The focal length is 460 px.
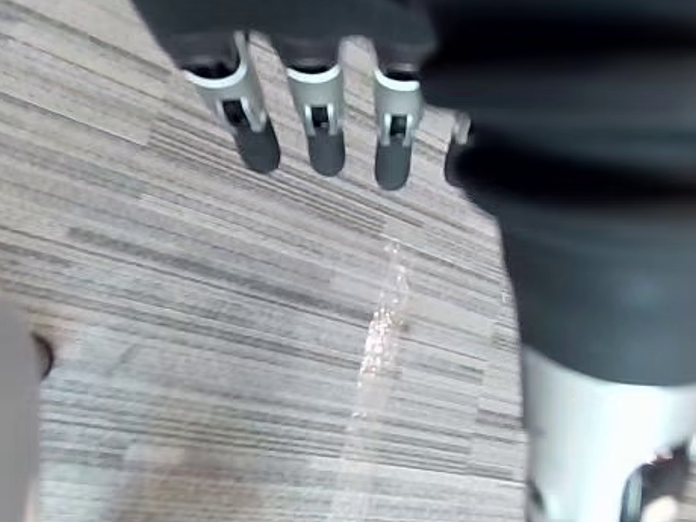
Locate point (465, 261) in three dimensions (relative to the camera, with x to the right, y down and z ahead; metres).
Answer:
(0.186, 0.000, 0.708)

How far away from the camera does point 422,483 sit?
2.160 ft

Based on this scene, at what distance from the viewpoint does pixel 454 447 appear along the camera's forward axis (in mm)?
682

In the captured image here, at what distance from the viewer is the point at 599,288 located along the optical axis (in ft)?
0.191

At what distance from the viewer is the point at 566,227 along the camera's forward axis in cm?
5.8

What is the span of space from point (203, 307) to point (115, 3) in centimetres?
35.7

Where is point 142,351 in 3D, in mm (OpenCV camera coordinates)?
(-228, 102, 536)

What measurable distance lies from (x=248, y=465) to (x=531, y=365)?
22.27 inches

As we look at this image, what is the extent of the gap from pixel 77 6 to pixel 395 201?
1.420 ft

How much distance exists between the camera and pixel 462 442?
0.687 meters

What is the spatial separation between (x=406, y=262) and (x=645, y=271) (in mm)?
618

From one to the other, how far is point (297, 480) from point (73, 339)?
1.016 feet

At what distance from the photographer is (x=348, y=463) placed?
24.33 inches

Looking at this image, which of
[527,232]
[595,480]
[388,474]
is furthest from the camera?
[388,474]

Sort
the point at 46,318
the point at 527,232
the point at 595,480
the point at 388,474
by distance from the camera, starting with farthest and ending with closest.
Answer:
1. the point at 388,474
2. the point at 46,318
3. the point at 595,480
4. the point at 527,232

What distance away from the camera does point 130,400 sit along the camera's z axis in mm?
529

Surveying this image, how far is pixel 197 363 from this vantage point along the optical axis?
1.825 ft

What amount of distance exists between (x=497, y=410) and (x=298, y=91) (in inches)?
26.88

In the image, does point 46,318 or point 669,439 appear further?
point 46,318

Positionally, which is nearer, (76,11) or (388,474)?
(76,11)

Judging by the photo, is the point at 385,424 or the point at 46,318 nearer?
the point at 46,318

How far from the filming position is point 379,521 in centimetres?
62.9

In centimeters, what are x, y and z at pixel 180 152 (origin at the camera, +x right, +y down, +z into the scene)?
(-19.5, -12.9, 56.2)
